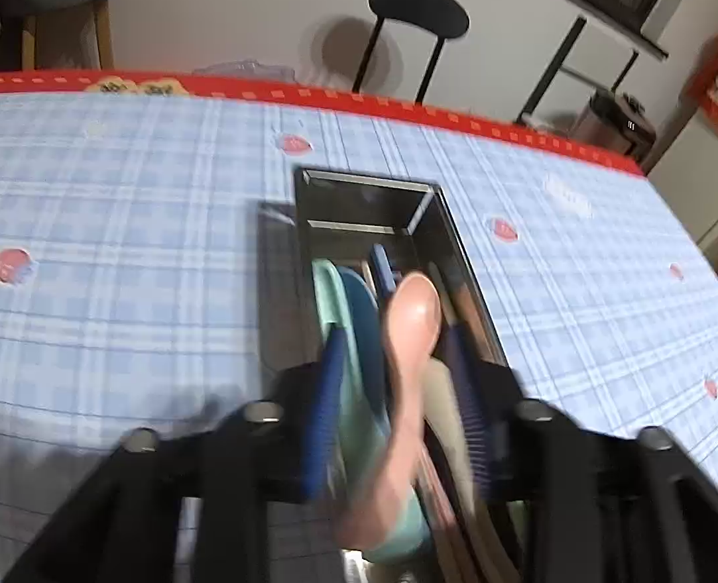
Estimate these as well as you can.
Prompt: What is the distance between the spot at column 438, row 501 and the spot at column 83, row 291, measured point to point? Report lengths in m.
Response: 0.201

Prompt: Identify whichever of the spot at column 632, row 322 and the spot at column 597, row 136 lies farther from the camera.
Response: spot at column 597, row 136

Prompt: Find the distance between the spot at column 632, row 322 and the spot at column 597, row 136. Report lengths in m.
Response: 1.037

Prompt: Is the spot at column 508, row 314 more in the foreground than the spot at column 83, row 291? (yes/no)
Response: no

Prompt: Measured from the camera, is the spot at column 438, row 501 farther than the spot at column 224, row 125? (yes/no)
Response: no

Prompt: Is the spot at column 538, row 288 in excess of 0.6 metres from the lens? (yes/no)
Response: no

